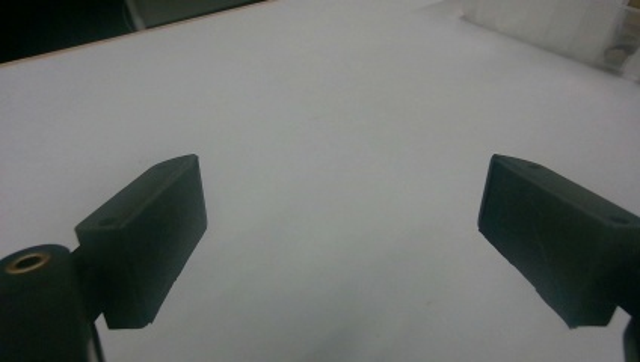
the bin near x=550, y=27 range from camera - 32 cm
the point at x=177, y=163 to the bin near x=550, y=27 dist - 38 cm
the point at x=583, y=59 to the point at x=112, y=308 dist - 40 cm
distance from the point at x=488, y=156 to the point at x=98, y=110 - 29 cm
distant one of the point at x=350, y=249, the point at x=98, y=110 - the point at x=98, y=110
